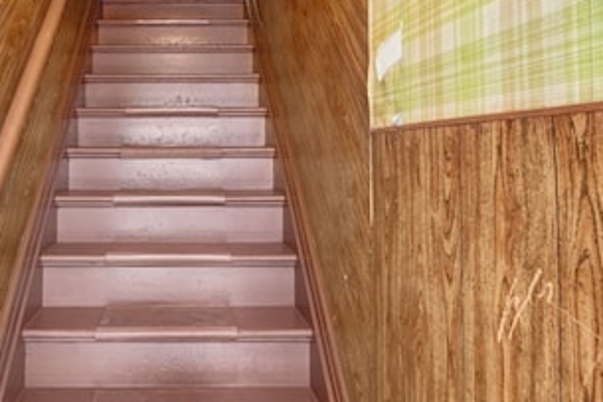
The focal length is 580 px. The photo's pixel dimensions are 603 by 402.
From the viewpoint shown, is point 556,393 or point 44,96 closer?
point 556,393

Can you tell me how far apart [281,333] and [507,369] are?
3.30ft

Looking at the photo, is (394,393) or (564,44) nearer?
(564,44)

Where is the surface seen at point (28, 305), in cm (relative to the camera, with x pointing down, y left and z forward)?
(34, 87, 176)

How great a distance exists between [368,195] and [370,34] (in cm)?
37

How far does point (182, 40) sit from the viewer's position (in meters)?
3.17

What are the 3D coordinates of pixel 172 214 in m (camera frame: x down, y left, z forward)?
(0.05, 0.50, 2.22)

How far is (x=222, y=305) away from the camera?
2.02 meters

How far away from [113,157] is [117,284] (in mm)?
644

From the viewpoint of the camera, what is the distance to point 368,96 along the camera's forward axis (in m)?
1.37

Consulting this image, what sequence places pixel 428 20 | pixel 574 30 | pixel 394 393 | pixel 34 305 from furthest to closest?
pixel 34 305
pixel 394 393
pixel 428 20
pixel 574 30

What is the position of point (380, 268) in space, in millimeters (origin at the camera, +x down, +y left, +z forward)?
(140, -157, 1353)

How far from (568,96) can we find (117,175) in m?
1.95

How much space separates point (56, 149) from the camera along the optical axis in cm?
219

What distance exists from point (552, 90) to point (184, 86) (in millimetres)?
2270

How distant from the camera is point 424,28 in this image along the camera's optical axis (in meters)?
1.09

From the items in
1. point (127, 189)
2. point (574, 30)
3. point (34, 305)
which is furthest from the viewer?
point (127, 189)

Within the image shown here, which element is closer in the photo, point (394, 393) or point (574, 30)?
point (574, 30)

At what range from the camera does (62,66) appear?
7.67ft

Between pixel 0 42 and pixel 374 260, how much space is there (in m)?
1.14

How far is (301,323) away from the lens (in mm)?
1883

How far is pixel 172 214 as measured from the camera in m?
2.22

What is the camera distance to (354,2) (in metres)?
1.44
